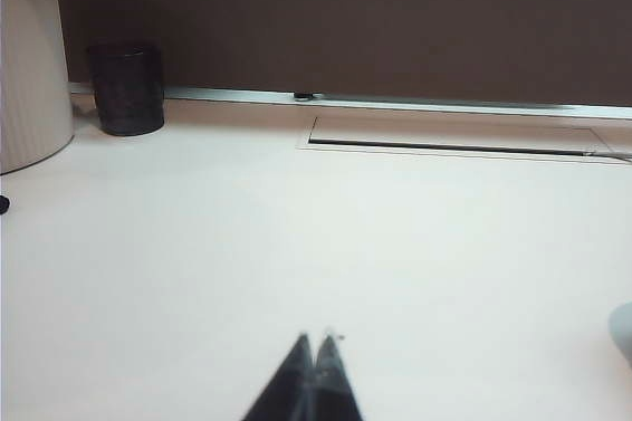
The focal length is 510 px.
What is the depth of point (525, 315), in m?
0.356
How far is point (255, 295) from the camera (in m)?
0.363
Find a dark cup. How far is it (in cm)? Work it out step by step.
Pixel: (126, 88)
Edge pixels: (124, 43), (130, 135)
Size in pixels = sqrt((130 - 124)^2 + (135 - 43)^2) = 92 px
Real size ≈ 11.3 cm
Distance from the camera = focal length * real size / size in pixels = 510 * 11.3 / 92 = 62.6 cm
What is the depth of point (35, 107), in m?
0.516
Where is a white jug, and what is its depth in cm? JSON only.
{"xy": [32, 31], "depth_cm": 49.4}
